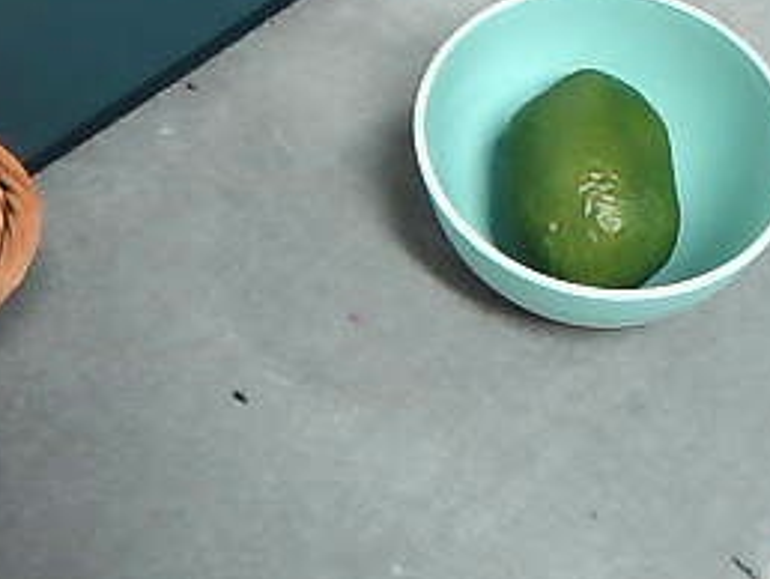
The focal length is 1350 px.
<question>With the gripper at the image centre, which of its sides is more likely to bump the avocado, right or left?</question>
<answer>Right</answer>
<question>To slide the avocado toward the centre of the photo, which side of it should you push on, left or right?</question>
<answer>Right</answer>
